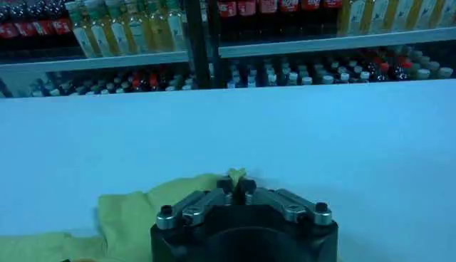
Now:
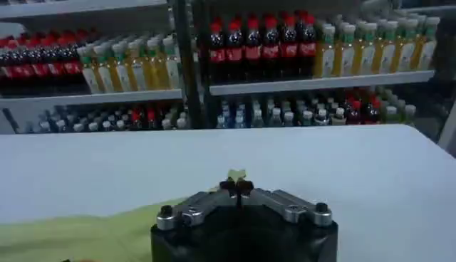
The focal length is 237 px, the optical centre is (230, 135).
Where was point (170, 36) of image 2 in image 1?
out of view
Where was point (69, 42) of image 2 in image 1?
out of view
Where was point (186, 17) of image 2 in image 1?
out of view
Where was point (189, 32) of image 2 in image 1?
out of view
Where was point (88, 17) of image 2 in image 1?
out of view
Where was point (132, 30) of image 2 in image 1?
out of view
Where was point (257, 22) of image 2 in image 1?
out of view
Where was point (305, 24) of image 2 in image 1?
out of view
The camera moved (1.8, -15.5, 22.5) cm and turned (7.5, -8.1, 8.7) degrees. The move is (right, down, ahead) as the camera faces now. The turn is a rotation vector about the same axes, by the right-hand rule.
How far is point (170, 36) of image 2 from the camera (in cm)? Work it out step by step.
In image 1: out of view, so can't triangulate
Estimated depth ≈ 96.4 cm
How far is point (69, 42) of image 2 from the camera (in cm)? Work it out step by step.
In image 1: out of view, so can't triangulate
Estimated depth ≈ 97.4 cm
